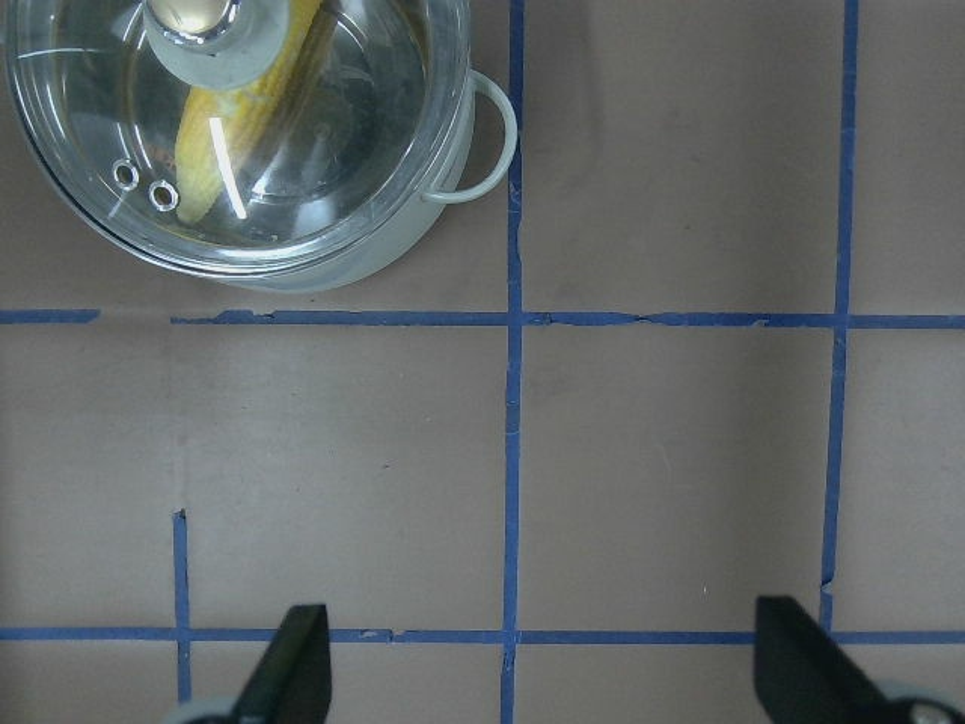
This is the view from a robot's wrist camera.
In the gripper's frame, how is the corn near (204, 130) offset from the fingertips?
7.0 inches left; 6.5 inches up; 10.6 inches forward
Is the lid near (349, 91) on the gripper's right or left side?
left
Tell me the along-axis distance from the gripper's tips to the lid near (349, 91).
12.7 inches
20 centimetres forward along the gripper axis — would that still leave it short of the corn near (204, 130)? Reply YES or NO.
YES
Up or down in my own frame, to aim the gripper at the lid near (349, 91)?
up
